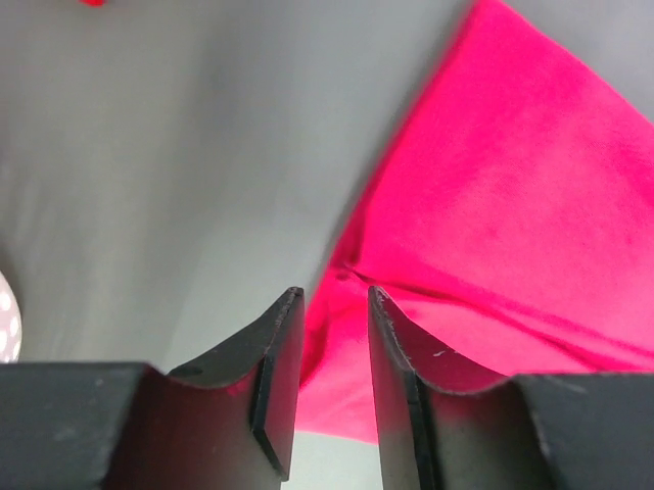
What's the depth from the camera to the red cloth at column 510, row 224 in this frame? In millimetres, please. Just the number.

195

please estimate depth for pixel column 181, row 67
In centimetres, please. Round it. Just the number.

15

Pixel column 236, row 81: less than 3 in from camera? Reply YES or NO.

NO

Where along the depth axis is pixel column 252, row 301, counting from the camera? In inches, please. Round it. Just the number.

7

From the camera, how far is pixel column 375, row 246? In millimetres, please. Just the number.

185

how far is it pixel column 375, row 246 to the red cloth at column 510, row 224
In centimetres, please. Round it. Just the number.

7

